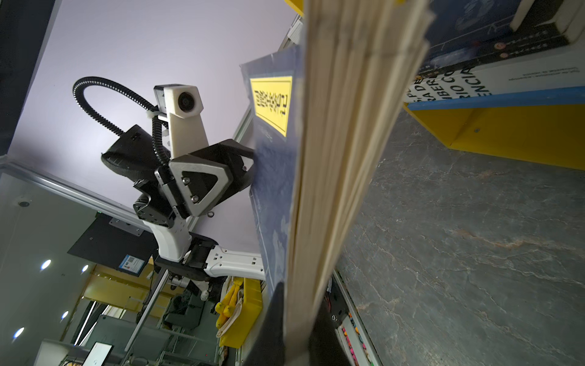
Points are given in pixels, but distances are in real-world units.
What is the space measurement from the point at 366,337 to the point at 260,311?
514 mm

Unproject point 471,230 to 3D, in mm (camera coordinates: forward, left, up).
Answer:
(324, -279, -80)

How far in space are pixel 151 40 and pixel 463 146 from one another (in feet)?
2.735

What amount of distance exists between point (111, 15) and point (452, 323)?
3.268 feet

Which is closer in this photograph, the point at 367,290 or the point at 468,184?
the point at 468,184

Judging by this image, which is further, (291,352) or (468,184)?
(468,184)

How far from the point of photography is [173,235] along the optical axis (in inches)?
15.79

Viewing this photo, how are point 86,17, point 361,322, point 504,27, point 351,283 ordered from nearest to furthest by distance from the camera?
point 504,27 < point 361,322 < point 351,283 < point 86,17

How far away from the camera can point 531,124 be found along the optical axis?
0.310m

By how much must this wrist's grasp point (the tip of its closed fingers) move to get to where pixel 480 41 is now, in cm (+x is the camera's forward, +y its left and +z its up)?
(10.6, -18.3, 17.5)

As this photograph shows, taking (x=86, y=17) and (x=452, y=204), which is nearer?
(x=452, y=204)

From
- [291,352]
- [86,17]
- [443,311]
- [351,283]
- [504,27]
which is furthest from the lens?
[86,17]

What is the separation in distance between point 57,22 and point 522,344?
110.5 centimetres

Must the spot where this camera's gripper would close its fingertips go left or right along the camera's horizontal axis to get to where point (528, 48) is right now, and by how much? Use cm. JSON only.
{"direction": "right", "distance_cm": 20.5}

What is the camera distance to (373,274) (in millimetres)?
444

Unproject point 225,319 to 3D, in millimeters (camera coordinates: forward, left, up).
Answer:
(759, 259, -498)

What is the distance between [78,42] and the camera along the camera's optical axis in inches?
22.34

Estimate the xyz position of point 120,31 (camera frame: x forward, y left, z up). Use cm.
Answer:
(57.9, 49.6, 38.4)

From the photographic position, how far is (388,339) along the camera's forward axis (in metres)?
0.358

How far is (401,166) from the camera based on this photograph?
1.694 feet

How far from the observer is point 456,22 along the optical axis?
220mm

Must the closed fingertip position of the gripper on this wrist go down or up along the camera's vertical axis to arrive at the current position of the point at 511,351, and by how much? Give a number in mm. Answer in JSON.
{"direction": "down", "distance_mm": 140}

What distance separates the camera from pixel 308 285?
0.063 metres

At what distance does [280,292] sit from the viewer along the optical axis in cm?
8.2

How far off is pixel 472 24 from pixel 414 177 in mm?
311

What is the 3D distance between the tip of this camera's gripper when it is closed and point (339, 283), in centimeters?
47.5

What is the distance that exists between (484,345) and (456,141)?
12.27 inches
